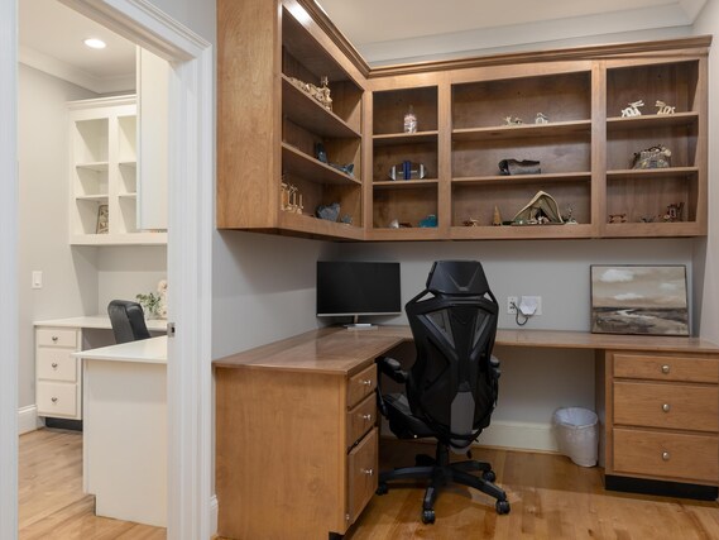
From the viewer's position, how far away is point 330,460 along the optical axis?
2.21 metres

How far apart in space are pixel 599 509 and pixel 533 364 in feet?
3.51

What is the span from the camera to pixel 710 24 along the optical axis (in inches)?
117

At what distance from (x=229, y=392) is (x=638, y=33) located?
321 cm

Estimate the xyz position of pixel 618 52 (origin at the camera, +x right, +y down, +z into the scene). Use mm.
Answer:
(1518, -1275, 3163)

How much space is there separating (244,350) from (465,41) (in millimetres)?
2547

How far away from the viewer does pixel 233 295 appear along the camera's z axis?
8.18ft

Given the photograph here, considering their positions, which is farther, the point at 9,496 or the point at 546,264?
the point at 546,264

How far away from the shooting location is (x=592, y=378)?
11.5ft

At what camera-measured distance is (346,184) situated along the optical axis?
3564 mm

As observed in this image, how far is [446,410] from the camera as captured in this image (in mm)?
2555

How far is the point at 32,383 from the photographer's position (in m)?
3.92

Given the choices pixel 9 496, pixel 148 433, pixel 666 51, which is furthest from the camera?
pixel 666 51

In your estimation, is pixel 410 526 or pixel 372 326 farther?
pixel 372 326

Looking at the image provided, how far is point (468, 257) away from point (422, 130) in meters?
0.95

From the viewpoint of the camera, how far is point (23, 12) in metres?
3.23

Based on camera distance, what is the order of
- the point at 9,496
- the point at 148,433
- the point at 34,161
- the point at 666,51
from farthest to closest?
the point at 34,161 → the point at 666,51 → the point at 148,433 → the point at 9,496

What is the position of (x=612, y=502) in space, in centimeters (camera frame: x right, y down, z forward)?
(131, 120, 279)

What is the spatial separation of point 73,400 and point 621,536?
11.5 ft

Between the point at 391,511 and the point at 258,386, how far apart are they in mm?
986

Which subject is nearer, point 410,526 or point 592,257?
point 410,526

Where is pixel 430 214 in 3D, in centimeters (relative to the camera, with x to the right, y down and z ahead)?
(50, -40, 383)

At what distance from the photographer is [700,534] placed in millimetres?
2456
